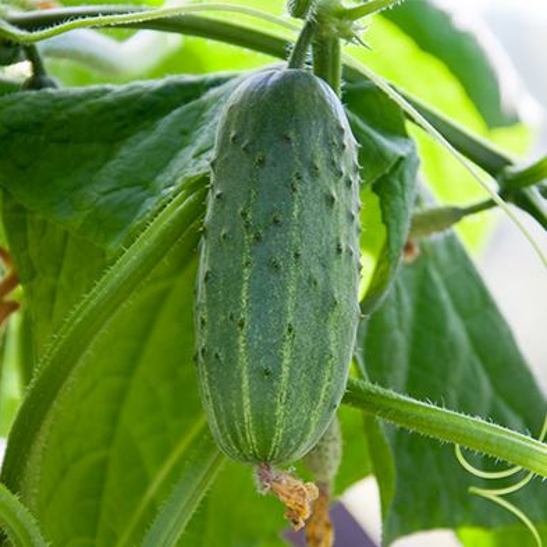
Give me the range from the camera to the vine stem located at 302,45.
Its depth is about 12.7 inches.
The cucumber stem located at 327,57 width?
Around 0.3 inches across.
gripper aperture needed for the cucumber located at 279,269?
Maybe 1.6 inches.
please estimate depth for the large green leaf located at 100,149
Looks like 14.5 inches.
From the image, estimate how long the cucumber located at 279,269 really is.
Roughly 4.1 inches at its longest.
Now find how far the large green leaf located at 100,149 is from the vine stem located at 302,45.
It's about 3.1 inches.
